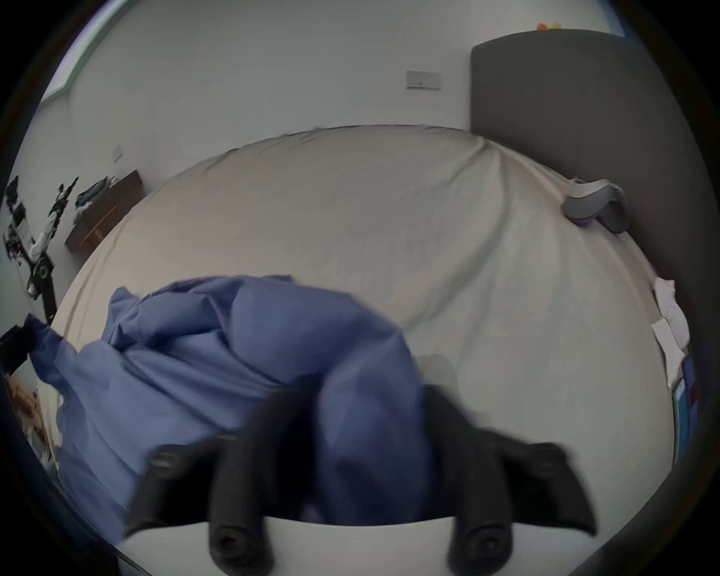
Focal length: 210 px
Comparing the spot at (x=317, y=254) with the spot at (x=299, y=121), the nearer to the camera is the spot at (x=317, y=254).
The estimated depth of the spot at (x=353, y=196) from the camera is 25.4 cm.
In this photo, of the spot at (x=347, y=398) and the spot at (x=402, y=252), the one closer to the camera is the spot at (x=347, y=398).
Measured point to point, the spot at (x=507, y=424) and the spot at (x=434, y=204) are 22.3 cm apart.
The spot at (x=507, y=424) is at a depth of 8.0 cm.
